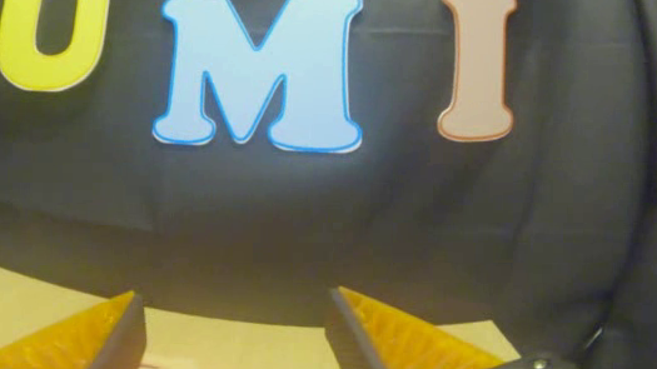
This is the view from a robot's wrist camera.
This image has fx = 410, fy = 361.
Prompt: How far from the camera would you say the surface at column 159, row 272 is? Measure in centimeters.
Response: 64.1 cm

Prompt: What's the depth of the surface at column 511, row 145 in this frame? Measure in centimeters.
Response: 63.1 cm

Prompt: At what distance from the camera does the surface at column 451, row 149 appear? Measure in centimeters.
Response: 62.9 cm

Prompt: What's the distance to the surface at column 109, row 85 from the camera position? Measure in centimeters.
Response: 60.2 cm

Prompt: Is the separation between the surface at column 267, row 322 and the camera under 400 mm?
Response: no

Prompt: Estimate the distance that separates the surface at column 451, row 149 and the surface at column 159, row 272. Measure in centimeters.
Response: 54.0 cm

